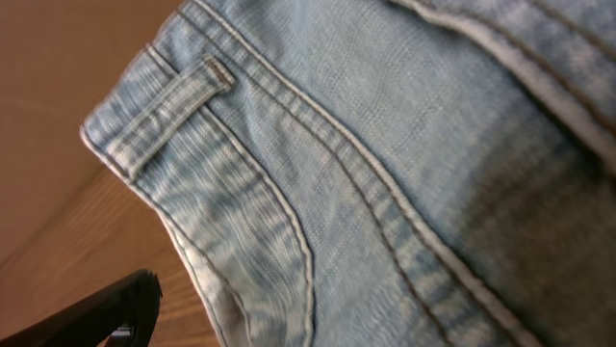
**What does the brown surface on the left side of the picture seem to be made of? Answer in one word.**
Wood

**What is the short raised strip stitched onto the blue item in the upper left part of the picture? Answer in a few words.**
A belt loop

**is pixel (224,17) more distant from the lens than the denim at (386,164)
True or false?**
true

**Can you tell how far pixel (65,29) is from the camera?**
around 182 millimetres

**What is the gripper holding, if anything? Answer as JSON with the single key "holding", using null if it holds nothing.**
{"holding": null}

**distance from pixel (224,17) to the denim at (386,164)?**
around 75 millimetres

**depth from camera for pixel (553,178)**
around 66 millimetres

